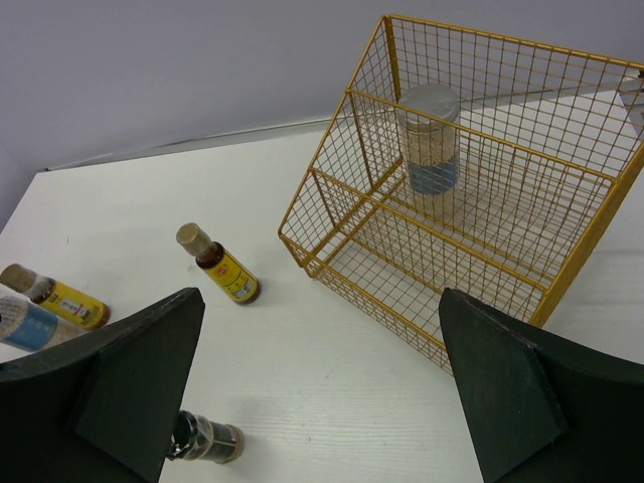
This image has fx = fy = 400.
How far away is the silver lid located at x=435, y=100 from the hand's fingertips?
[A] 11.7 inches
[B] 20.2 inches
A
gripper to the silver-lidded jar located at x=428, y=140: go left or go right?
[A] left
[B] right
B
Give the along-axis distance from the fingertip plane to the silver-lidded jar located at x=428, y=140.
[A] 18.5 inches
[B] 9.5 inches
B
